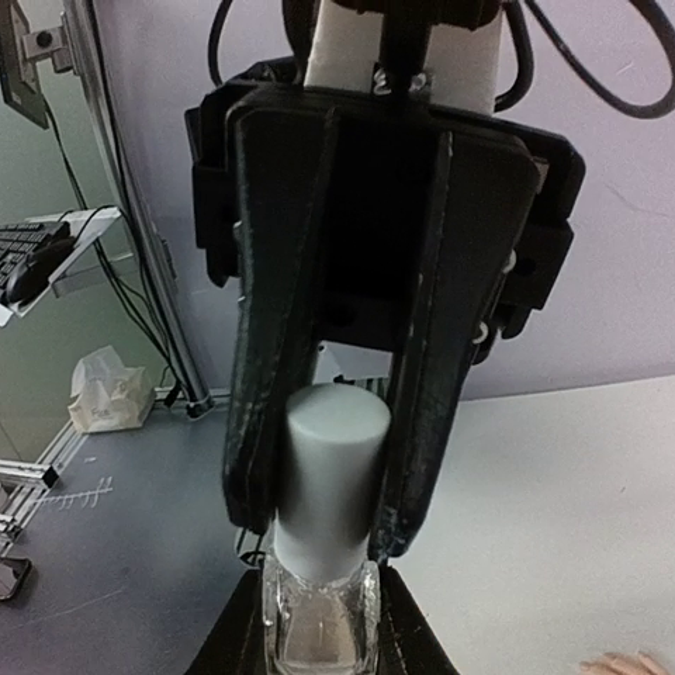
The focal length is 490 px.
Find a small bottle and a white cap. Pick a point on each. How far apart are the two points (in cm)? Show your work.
Small bottle: at (322, 582), depth ≈ 7.2 cm
White cap: at (319, 549), depth ≈ 7.1 cm
Difference in the image plane ≈ 0.7 cm
Depth difference = 7.2 − 7.1 = 0.1 cm
Distance = √(difference in the image plane² + depth difference²) = √(0.7² + 0.1²) = 0.7 cm
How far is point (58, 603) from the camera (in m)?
0.468
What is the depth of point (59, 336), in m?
1.030
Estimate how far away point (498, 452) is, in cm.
59.2
